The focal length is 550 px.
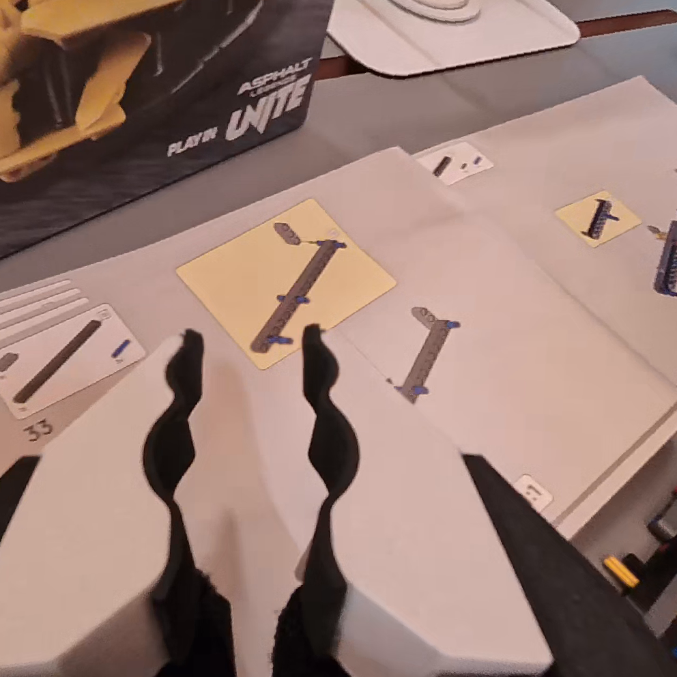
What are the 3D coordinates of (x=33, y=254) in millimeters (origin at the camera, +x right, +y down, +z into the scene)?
(-135, -36, 229)

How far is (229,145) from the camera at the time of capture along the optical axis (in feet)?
0.956

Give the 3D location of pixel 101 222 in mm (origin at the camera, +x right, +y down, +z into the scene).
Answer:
(-113, -53, 251)

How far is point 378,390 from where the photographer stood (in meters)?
0.114

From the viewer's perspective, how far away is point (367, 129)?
13.92 inches

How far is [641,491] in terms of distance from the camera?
0.253 meters

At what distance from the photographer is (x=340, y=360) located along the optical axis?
12.4cm

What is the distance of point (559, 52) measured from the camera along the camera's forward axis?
483 millimetres

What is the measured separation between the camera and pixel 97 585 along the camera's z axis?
65 mm

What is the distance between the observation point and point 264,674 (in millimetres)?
161

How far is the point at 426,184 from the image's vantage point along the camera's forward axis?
31.3cm
